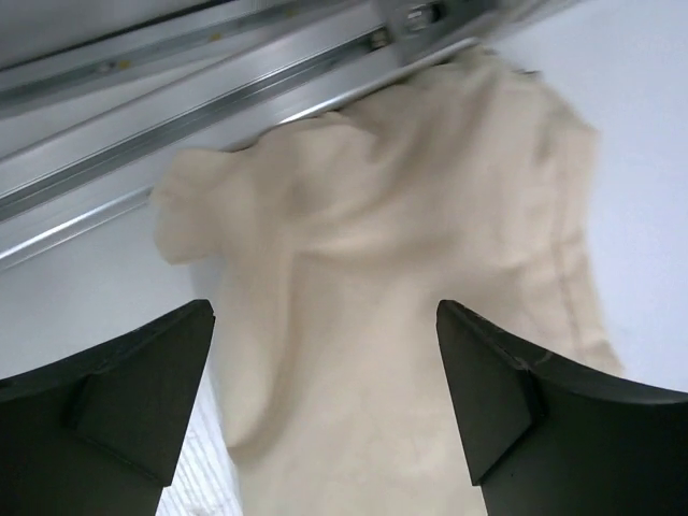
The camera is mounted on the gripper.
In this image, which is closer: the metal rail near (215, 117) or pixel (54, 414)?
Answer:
Pixel (54, 414).
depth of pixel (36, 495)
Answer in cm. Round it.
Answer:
7 cm.
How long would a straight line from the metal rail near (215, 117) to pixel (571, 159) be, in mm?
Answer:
232 mm.
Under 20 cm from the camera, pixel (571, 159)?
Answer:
No.
